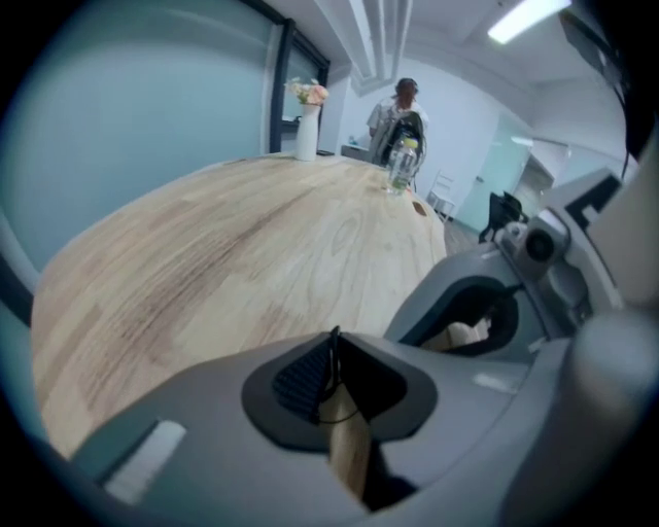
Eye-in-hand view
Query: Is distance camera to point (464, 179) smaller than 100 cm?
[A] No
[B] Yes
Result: [A]
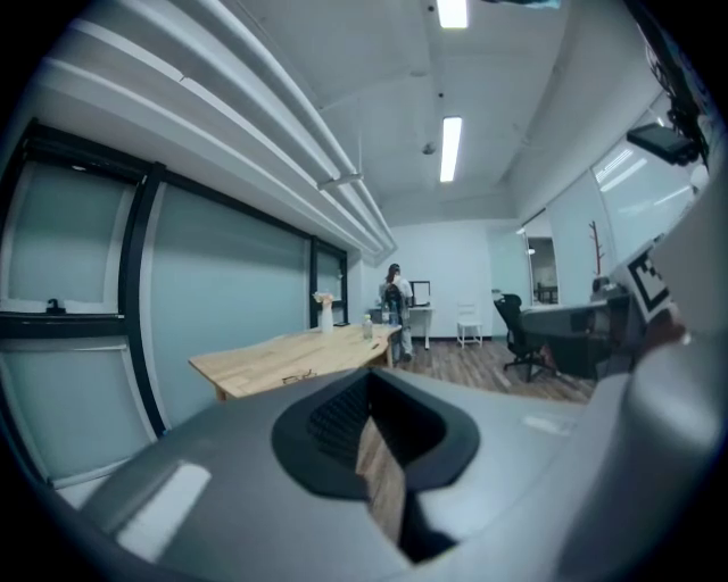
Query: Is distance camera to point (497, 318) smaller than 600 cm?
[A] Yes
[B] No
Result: [A]
